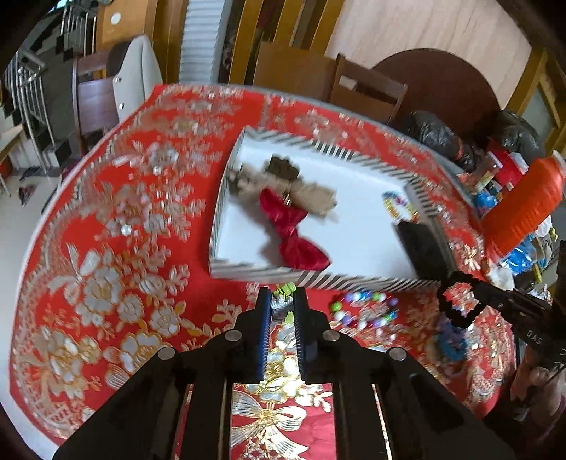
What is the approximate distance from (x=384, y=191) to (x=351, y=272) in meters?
0.192

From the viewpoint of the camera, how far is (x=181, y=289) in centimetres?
17.9

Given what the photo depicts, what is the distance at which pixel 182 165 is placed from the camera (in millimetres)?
271

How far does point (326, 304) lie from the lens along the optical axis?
20.8 centimetres

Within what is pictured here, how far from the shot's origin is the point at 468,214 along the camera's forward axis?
42.4 cm

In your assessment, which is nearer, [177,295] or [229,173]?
[177,295]

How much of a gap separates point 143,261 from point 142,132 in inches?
10.63

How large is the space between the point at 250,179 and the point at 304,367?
189mm

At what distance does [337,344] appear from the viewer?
0.233ft

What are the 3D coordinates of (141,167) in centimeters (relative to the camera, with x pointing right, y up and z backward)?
(-20.2, 10.0, -25.1)

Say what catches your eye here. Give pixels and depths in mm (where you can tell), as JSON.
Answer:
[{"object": "black scrunchie ring", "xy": [456, 301]}, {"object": "black pouch", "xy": [426, 248], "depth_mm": 255}, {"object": "striped-rim white tray", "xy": [248, 271], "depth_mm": 182}, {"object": "orange-red container", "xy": [524, 209]}, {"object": "tan bow", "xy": [311, 195], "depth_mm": 248}, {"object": "red bow", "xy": [292, 226], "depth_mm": 220}]

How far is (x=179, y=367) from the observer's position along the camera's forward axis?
0.199 feet

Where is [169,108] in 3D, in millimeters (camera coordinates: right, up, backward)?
(-249, 282, -365)

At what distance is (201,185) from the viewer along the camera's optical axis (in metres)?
0.257

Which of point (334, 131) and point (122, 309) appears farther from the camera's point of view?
point (334, 131)

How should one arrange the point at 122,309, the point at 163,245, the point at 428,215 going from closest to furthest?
the point at 122,309, the point at 163,245, the point at 428,215

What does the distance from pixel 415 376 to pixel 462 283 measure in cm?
35.3

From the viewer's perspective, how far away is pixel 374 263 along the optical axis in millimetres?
250
